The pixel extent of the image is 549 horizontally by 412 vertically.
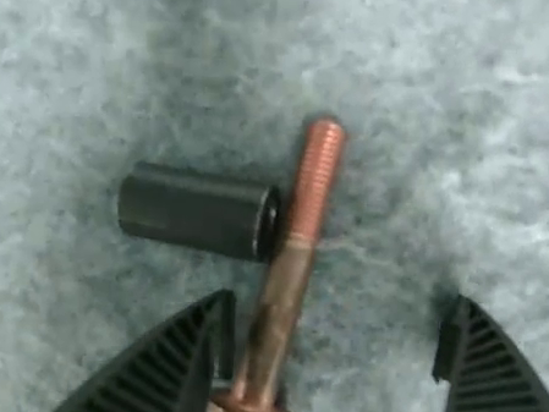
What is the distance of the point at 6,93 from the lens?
151 millimetres

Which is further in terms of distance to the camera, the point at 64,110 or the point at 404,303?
the point at 64,110

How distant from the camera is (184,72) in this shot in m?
0.14

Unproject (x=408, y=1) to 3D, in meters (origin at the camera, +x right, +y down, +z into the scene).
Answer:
(0.031, -0.047, 0.127)

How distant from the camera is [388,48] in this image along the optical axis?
0.13 meters

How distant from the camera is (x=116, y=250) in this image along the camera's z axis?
14.1 centimetres

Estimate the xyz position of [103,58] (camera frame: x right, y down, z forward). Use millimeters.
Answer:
(-45, -39, 145)

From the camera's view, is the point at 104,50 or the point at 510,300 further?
the point at 104,50

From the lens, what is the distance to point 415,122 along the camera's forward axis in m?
0.12

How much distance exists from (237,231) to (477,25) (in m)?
0.07

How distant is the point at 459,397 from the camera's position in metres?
0.09

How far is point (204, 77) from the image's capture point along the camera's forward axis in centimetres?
13.8

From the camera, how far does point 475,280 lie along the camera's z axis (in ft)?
0.40

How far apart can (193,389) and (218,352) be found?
18mm

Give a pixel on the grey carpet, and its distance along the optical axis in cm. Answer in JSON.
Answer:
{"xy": [508, 70], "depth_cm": 12.1}

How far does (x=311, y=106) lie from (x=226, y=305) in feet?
0.17

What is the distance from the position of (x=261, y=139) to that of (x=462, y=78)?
0.05 meters

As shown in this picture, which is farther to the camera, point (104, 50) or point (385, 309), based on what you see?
point (104, 50)
